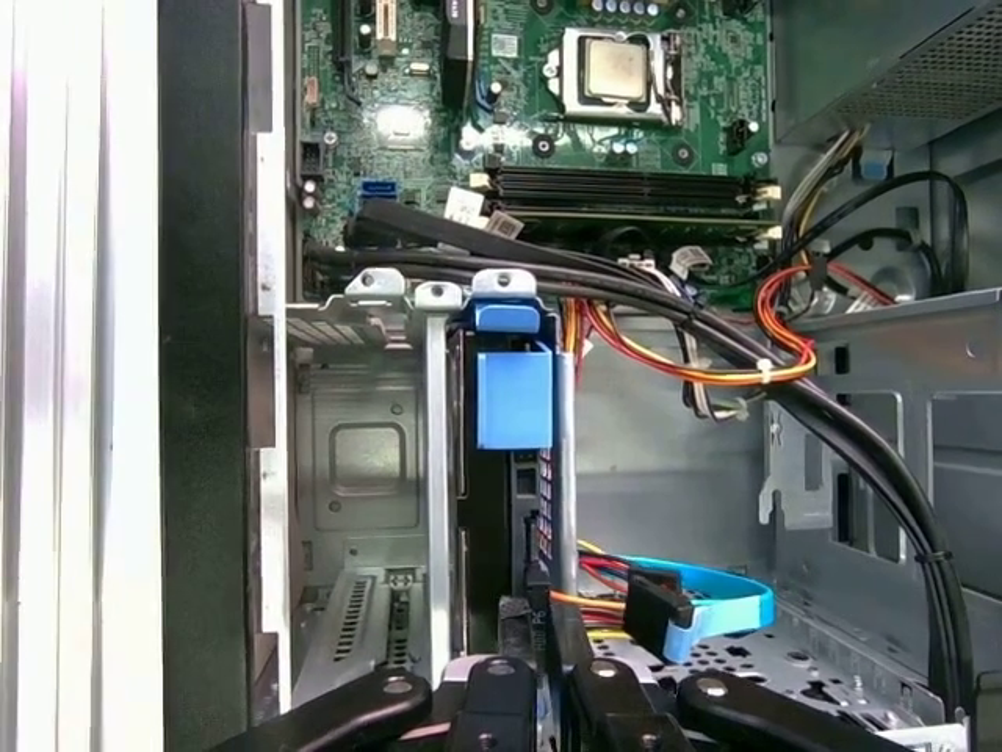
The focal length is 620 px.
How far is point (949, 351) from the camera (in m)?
0.223
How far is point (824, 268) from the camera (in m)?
0.290
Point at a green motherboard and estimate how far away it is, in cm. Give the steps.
Position in the image: (381, 126)
Edge pixels: (299, 122), (767, 122)
Size in the image = 767 - 299 = 468 px
True size ≈ 24.5 cm
Depth = focal length × true size / size in the image = 620 × 24.5 / 468 = 32.5 cm
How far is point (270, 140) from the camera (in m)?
0.150
